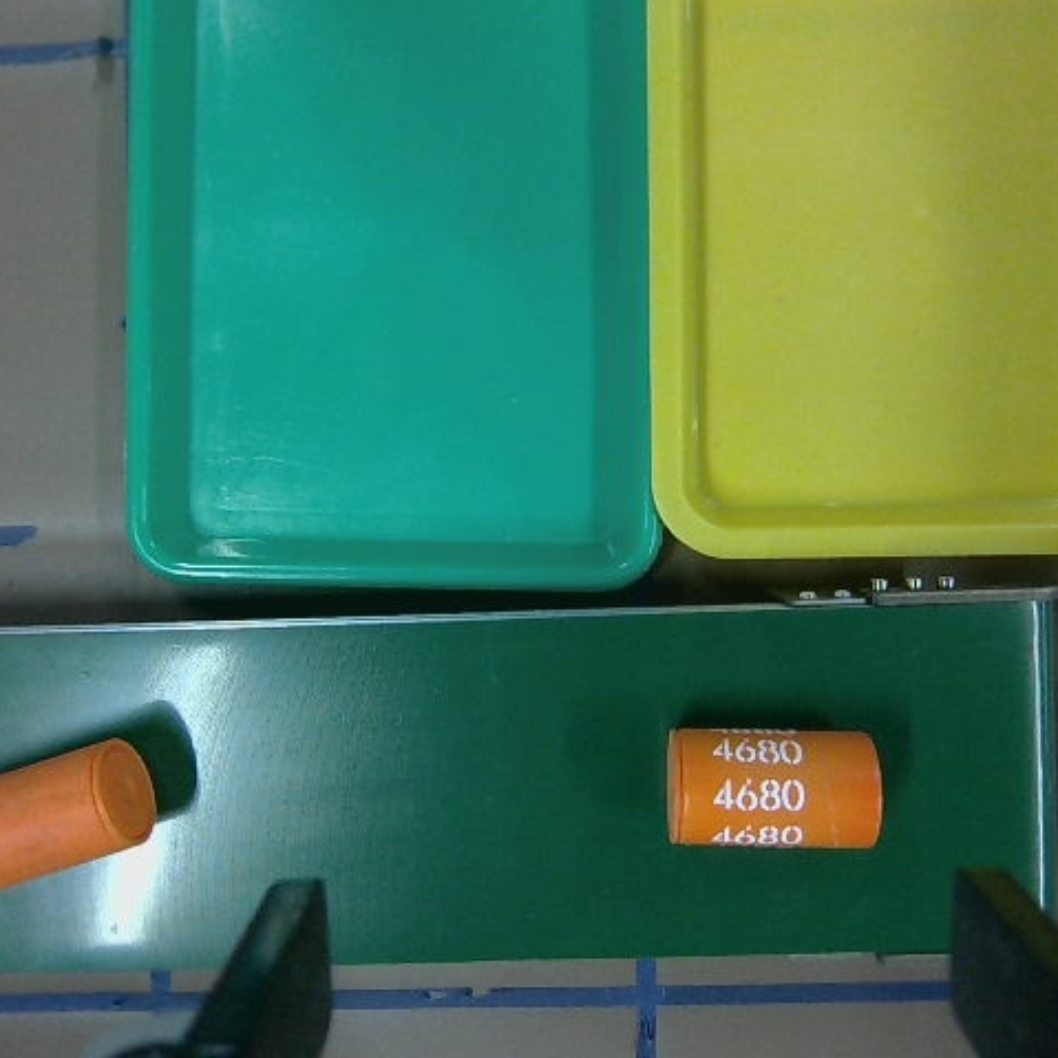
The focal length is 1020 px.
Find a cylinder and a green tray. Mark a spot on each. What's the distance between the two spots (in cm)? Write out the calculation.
Cylinder: pixel (58, 813), depth: about 42.0 cm
Green tray: pixel (460, 769), depth: about 44.2 cm
Offset across the image: about 16.4 cm
Depth offset = 44.2 - 42.0 = 2.2 cm
Straight-line distance = sqrt(offset across the image^2 + depth offset^2) = sqrt(16.4^2 + 2.2^2) = 16.5 cm
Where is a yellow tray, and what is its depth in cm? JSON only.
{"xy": [942, 213], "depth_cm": 49.7}
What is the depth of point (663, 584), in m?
0.51
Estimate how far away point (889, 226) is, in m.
0.50
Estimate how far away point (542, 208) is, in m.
0.50
